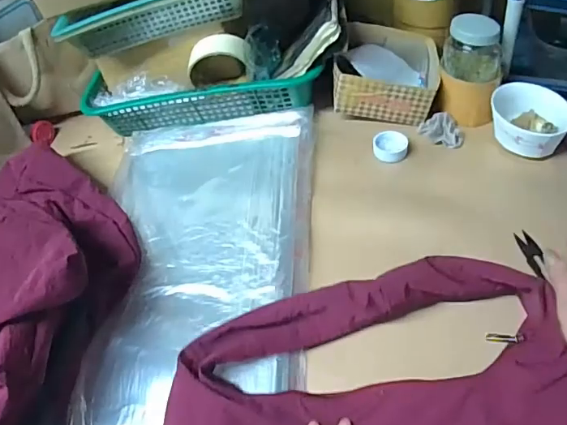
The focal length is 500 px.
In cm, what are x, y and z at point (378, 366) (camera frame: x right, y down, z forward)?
(9.3, 14.9, 46.5)

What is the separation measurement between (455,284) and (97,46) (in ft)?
1.686

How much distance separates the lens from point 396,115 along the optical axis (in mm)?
616

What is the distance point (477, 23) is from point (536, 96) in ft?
0.407

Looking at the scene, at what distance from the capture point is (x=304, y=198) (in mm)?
563

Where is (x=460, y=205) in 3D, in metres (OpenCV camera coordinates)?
(0.198, -0.012, 0.541)

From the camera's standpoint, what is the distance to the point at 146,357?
18.46 inches

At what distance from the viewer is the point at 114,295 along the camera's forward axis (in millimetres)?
491

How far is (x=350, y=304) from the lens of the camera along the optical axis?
434 millimetres

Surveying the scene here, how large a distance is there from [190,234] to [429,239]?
26.2cm

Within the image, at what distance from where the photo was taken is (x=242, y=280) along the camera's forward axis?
1.652ft

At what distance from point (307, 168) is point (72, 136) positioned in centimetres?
41.9

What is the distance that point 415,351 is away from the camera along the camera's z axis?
0.468 metres

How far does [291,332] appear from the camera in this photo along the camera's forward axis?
0.444 metres

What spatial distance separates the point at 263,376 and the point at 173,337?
104 mm

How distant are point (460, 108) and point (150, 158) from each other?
0.399m

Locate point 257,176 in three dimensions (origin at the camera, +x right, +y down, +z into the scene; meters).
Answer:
(-0.031, -0.043, 0.588)

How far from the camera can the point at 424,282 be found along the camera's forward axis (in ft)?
1.404
